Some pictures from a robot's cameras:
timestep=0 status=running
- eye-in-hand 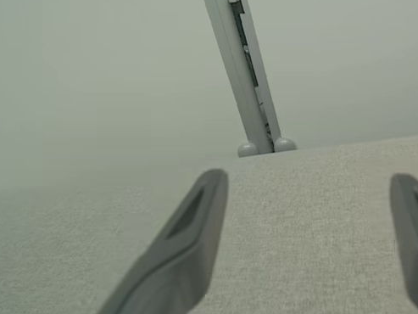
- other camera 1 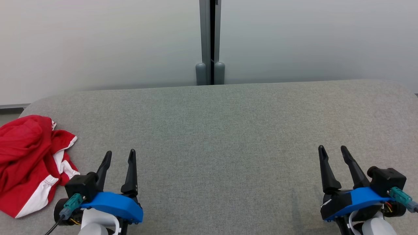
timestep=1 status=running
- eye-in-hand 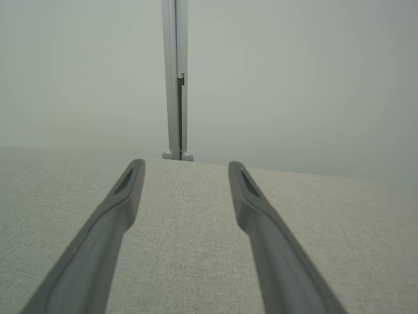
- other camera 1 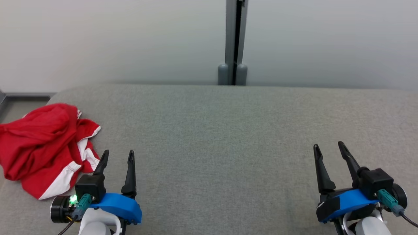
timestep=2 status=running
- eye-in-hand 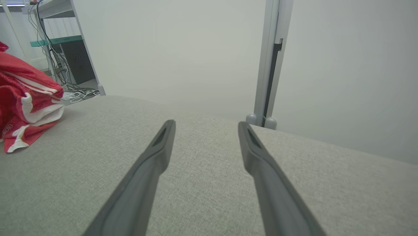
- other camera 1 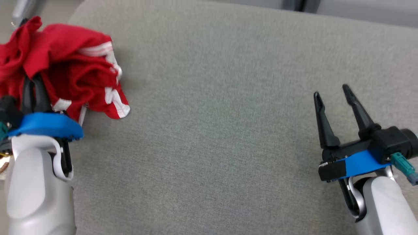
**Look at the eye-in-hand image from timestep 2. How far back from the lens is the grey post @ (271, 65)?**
50.4cm

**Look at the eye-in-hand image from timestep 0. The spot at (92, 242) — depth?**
38.6cm

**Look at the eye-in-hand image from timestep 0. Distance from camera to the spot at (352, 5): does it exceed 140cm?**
no

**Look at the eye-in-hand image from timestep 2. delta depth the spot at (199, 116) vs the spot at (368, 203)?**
20.1cm

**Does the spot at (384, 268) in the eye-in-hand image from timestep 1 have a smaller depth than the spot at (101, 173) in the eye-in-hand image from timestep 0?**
yes

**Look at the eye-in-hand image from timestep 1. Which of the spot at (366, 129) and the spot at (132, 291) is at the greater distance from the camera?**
the spot at (366, 129)

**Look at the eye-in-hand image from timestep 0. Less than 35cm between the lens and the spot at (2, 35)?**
no

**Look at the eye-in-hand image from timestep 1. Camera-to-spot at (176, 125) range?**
69.1cm

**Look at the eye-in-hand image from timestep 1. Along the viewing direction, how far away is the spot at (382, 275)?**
22.9cm

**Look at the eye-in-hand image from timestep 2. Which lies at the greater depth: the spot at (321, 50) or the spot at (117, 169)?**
the spot at (321, 50)

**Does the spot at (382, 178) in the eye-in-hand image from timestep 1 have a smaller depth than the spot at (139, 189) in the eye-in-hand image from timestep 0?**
no

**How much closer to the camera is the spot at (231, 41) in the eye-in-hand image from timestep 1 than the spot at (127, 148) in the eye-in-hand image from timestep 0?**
29.0cm

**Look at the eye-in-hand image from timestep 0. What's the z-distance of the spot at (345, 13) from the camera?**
59.0cm

